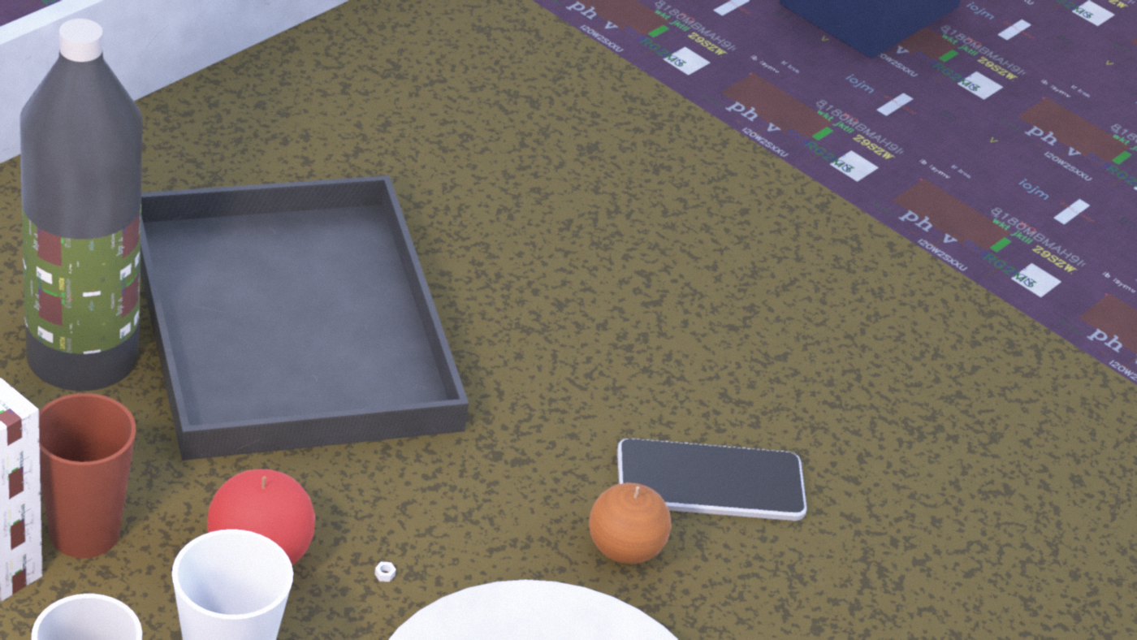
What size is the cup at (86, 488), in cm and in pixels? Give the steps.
Real size ≈ 12.1 cm
Opposite edges: (86, 393), (86, 557)
Size in the image = 557 - 393 = 164 px
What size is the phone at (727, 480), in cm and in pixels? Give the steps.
Real size ≈ 14.7 cm
Opposite edges: (618, 471), (803, 487)
Size in the image = √((803 - 618)² + (487 - 471)²) = 186 px
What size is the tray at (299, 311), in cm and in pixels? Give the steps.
Real size ≈ 22.8 cm
Opposite edges: (152, 327), (432, 298)
Size in the image = √((432 - 152)² + (327 - 298)²) = 281 px
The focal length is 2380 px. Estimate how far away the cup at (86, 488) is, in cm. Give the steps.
Depth = focal length · real size / size in the image = 2380 · 12.1 / 164 = 175.6 cm
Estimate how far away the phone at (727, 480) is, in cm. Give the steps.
Depth = focal length · real size / size in the image = 2380 · 14.7 / 186 = 188.1 cm
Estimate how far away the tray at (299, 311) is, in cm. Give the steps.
Depth = focal length · real size / size in the image = 2380 · 22.8 / 281 = 193.1 cm
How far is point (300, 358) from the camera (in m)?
1.918
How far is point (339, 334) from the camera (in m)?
1.945
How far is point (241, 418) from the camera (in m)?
1.858
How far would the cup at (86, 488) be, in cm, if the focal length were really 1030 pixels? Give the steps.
Depth = focal length · real size / size in the image = 1030 · 12.1 / 164 = 76.0 cm
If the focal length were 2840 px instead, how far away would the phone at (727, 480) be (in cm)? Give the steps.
Depth = focal length · real size / size in the image = 2840 · 14.7 / 186 = 224.5 cm
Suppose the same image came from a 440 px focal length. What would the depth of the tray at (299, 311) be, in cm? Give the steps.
Depth = focal length · real size / size in the image = 440 · 22.8 / 281 = 35.7 cm
